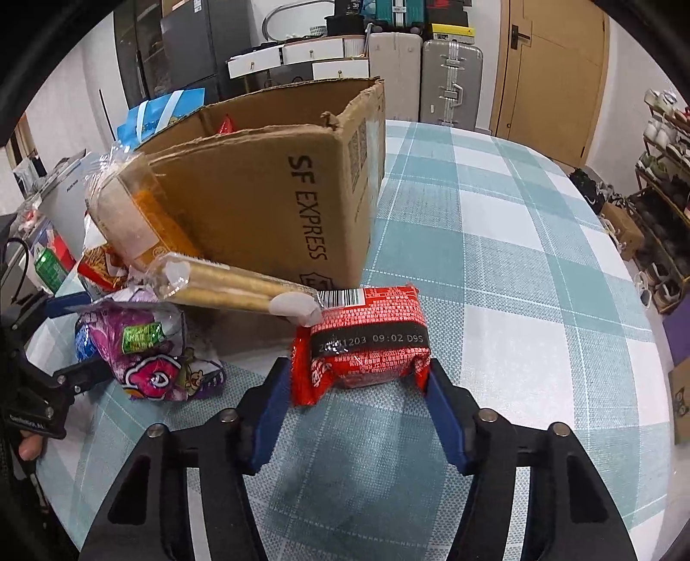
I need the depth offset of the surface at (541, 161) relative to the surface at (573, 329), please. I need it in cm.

20.1 cm, approximately.

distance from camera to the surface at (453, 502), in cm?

I'd estimate 9.3 cm.

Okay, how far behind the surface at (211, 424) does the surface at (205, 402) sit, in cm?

Around 6.0 cm, I think.

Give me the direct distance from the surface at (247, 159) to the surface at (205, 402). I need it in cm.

The distance is about 13.0 cm.

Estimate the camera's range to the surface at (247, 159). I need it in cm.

It's about 8.9 cm away.

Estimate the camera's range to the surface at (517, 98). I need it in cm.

I'd estimate 134.2 cm.

